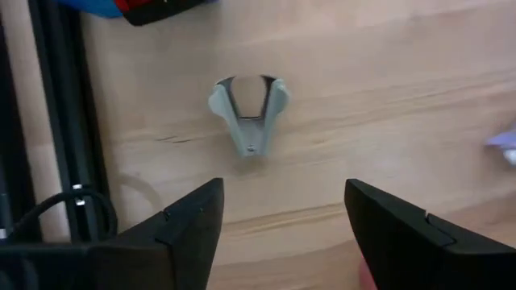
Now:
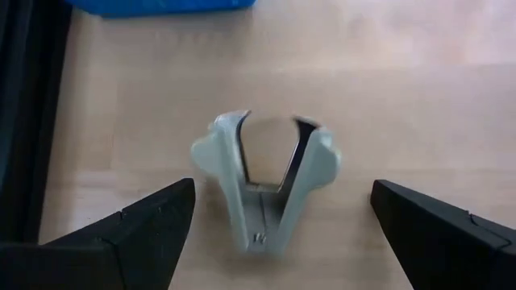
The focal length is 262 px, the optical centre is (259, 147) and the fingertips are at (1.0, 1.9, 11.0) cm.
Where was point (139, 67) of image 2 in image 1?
[146, 54]
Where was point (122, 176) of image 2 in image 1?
[155, 130]
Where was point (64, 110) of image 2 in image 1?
[99, 93]
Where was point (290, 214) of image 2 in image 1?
[267, 131]
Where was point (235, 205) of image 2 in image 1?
[235, 132]
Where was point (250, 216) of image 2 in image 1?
[245, 135]
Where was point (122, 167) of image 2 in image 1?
[154, 124]
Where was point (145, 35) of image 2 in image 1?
[145, 30]
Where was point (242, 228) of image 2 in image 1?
[241, 144]
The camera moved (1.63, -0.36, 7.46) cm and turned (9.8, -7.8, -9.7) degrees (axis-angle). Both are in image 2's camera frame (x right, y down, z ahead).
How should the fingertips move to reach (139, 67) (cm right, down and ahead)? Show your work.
Match in image 1: (146, 54)
Lens distortion: small
Corrected for the turn = (146, 54) rotated by (-9.8, 7.8, 9.7) degrees = (202, 92)
Parallax in x = 202 - 139 = 63 px
Pixels from centre = 202 - 259 = -57 px
Depth = (focal length * move right - pixels from centre * move ahead) / parallax = (262 * 1.63 - (-57) * 7.46) / 63 = (427.06 - (-425.22)) / 63 = 852.28 / 63 = 13.5 cm
Right of the camera = (x - centre x) * depth / focal length = (139 - 259) * 13.5 / 262 = -6.2 cm
Down from the camera = (y - centre y) * depth / focal length = (67 - 147) * 13.5 / 262 = -4.1 cm
Offset = (right, down, depth) - fingertips = (-6.2, -4.1, 13.5) - (1.0, 1.9, 11.0) = (-7.2, -6.0, 2.5) cm
Between the fingers? no
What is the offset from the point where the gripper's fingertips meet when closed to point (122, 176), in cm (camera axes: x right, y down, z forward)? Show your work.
Match in image 1: (155, 130)
Lens distortion: small
Corrected for the turn = (155, 130) rotated by (-9.8, 7.8, 9.7) degrees = (195, 161)
Parallax in x = 195 - 122 = 73 px
Pixels from centre = 195 - 259 = -64 px
Depth = (focal length * move right - pixels from centre * move ahead) / parallax = (262 * 1.63 - (-64) * 7.46) / 73 = (427.06 - (-477.44)) / 73 = 904.5 / 73 = 12.4 cm
Right of the camera = (x - centre x) * depth / focal length = (122 - 259) * 12.4 / 262 = -6.5 cm
Down from the camera = (y - centre y) * depth / focal length = (176 - 147) * 12.4 / 262 = 1.4 cm
Offset = (right, down, depth) - fingertips = (-6.5, 1.4, 12.4) - (1.0, 1.9, 11.0) = (-7.5, -0.5, 1.4) cm
Between the fingers? no
